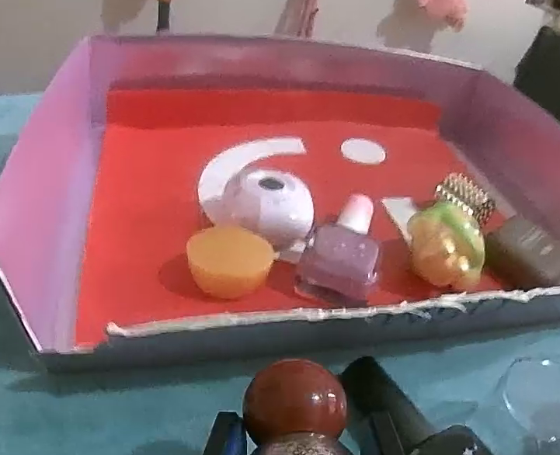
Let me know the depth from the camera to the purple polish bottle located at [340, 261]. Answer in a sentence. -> The purple polish bottle located at [340, 261] sits 20.4cm from the camera.
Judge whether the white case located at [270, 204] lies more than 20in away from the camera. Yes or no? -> no
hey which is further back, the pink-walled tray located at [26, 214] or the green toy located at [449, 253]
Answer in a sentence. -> Out of the pink-walled tray located at [26, 214] and the green toy located at [449, 253], the one further from the camera is the green toy.
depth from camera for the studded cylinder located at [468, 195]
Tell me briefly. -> The depth of the studded cylinder located at [468, 195] is 26.5cm.
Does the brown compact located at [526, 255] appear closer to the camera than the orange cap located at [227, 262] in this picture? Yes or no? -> no
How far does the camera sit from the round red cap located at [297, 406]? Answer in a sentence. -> From where the picture was taken, the round red cap located at [297, 406] is about 10.4cm away.
